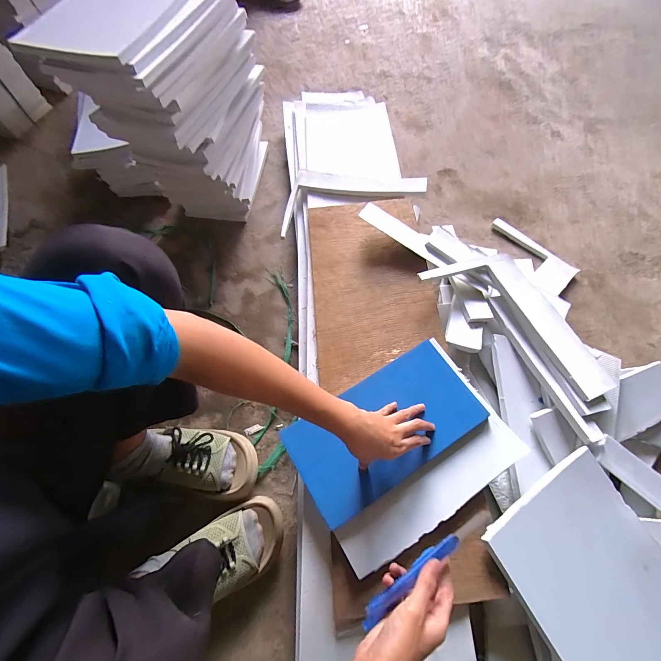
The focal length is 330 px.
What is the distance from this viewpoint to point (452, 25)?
1.258 m

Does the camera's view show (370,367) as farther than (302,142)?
No

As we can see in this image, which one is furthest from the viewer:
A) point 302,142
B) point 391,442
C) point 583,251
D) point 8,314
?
point 302,142

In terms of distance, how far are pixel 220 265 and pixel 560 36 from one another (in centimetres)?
149.1

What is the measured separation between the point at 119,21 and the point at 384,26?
1.066m

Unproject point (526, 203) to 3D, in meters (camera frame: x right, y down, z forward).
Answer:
(0.507, -0.327, 0.840)

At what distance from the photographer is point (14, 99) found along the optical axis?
3.044ft

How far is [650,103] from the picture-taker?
1.020 meters

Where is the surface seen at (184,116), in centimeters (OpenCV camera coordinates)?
(-23.1, -34.0, 53.3)

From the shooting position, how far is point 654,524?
46.8 centimetres

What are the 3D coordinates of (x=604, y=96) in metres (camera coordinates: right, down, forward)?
(0.879, -0.749, 1.041)

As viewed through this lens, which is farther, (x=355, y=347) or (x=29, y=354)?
(x=355, y=347)

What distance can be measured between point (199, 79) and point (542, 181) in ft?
2.802

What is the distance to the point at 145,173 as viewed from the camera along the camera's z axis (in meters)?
0.766

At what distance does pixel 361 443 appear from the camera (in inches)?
15.38

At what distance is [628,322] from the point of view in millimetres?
677

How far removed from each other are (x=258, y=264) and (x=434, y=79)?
90.9cm

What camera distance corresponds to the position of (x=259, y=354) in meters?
0.313

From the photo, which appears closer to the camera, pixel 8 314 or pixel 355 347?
pixel 8 314

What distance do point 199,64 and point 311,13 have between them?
1.134 metres

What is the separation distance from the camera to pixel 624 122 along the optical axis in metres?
0.995

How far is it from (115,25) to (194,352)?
0.718 m

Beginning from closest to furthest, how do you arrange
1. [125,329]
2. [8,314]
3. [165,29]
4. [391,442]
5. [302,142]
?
[8,314]
[125,329]
[391,442]
[165,29]
[302,142]
